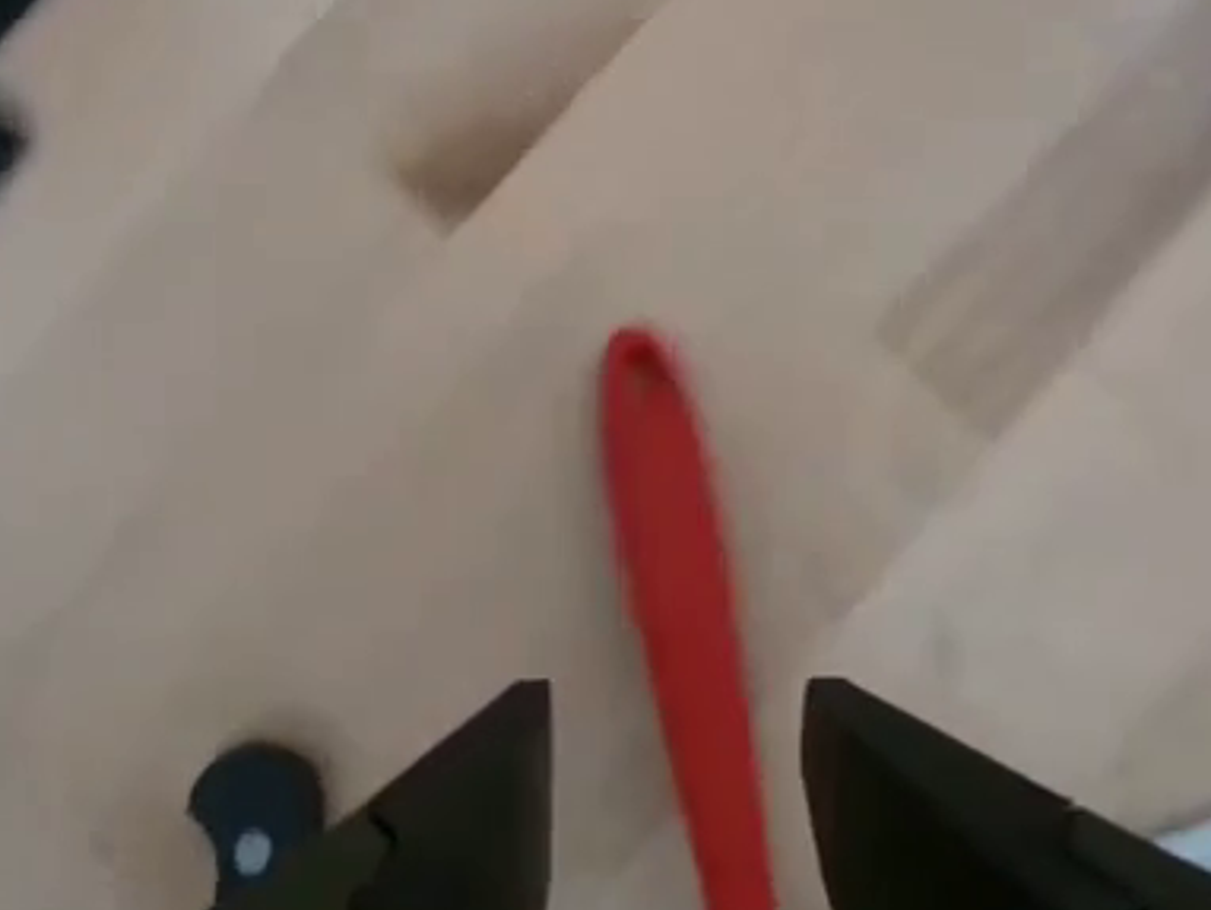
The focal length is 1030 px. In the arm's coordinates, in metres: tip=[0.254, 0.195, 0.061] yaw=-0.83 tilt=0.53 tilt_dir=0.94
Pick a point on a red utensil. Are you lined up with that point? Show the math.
Red utensil: at (667, 540)
Where the gripper would land: (679, 717)
Error right in the image ~ -0.001 m
Error up in the image ~ 0.027 m
Image right, in the arm's axes = (cos(yaw), sin(yaw)) = (cos(-0.83), sin(-0.83)) = (0.675, -0.738)
Image up, in the arm's axes = (-sin(yaw), cos(yaw)) = (0.738, 0.675)
Move = error right * image right + error up * image up = -0.001 * (0.675, -0.738) + 0.027 * (0.738, 0.675) = (0.019, 0.019) m
Target = tip + move = (0.254, 0.195) + (0.019, 0.019) = (0.273, 0.214) m
Length of the move = sqrt(0.019**2 + 0.019**2) = 0.027 m
Lined up (within 0.02 m)? 0.027 >= 0.02, so no
